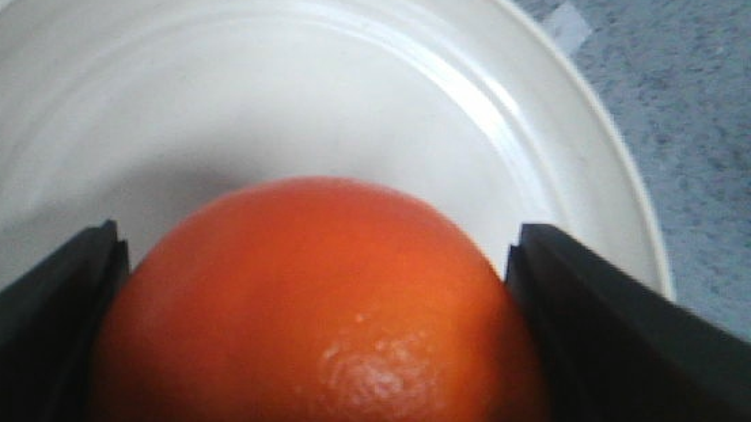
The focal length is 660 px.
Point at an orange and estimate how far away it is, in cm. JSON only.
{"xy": [318, 322], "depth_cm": 8.3}
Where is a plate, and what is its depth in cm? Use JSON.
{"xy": [200, 53], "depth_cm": 17.6}
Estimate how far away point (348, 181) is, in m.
0.107
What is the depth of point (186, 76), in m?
0.174
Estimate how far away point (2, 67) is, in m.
0.144
